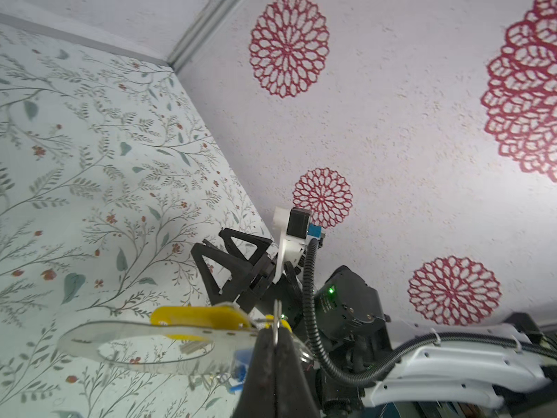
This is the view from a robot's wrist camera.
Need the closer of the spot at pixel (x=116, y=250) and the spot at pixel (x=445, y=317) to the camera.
the spot at pixel (x=116, y=250)
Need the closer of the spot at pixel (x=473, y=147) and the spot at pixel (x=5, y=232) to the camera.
the spot at pixel (x=5, y=232)
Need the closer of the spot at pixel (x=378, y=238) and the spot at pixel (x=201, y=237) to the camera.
the spot at pixel (x=201, y=237)
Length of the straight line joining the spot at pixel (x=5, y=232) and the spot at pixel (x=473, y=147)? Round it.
80 centimetres
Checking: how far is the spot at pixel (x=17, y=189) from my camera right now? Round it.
26 centimetres
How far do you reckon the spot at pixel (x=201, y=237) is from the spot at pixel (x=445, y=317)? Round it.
71 centimetres
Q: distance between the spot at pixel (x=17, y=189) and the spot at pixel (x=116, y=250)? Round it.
12 centimetres
